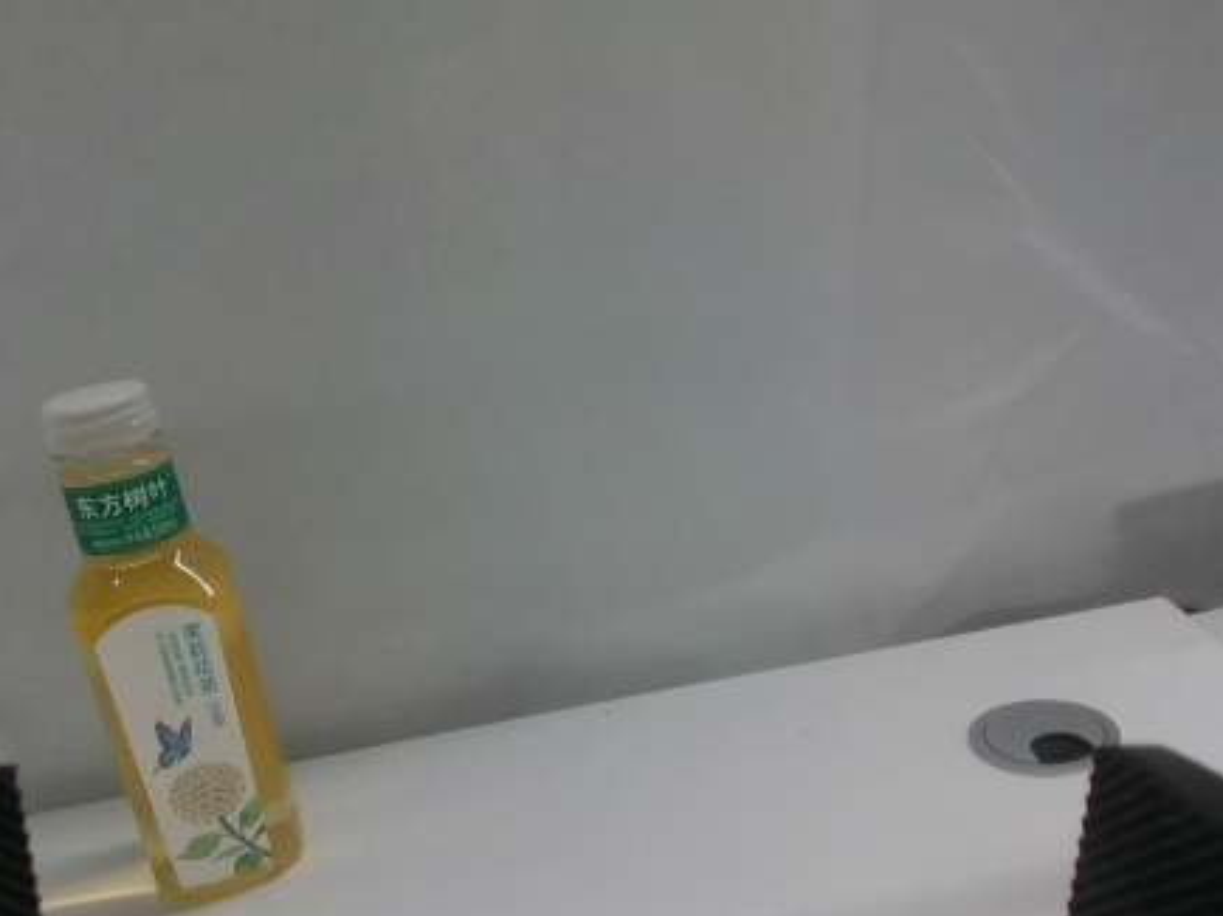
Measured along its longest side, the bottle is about 0.21 m.
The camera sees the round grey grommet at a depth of 0.53 m.
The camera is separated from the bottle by 0.48 m.
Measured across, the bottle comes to 0.06 m.
